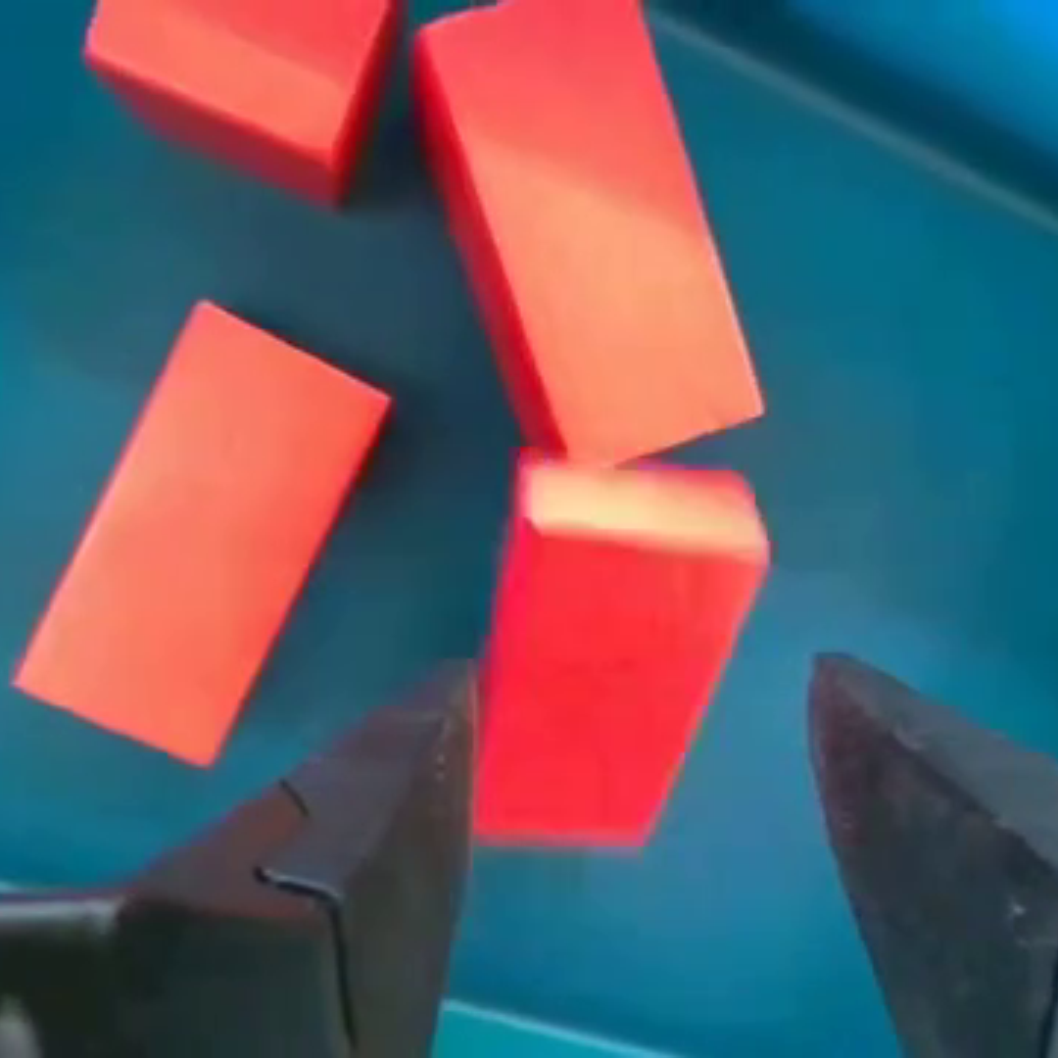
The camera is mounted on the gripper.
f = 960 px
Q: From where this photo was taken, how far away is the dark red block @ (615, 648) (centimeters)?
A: 11.9
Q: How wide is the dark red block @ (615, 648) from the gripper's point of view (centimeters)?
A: 2.9
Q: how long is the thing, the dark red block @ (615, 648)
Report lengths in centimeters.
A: 5.3
